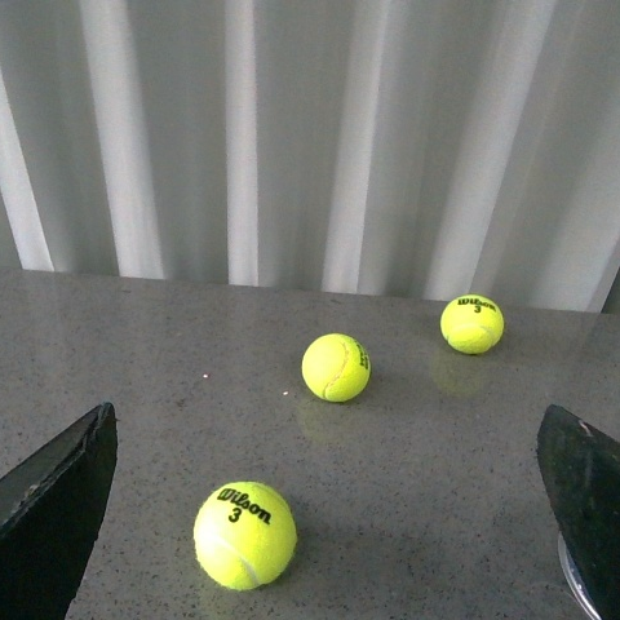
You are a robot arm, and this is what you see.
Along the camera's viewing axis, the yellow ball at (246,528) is 32 cm out.
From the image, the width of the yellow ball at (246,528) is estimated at 7 cm.
